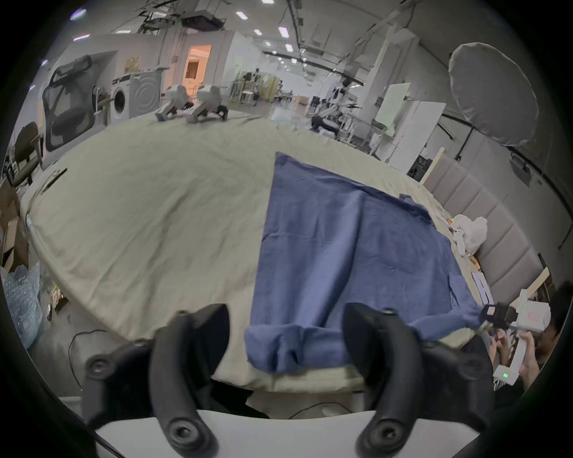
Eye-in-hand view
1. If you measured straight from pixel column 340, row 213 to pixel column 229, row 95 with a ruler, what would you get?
~6.85 meters.
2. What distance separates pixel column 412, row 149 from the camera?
~2.24 meters.
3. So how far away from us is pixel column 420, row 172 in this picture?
~3.72 meters.
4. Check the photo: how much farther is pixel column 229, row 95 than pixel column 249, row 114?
~3.82 meters.
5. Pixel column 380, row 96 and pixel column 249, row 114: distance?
~5.59 meters.
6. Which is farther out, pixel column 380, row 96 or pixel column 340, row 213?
Pixel column 380, row 96.
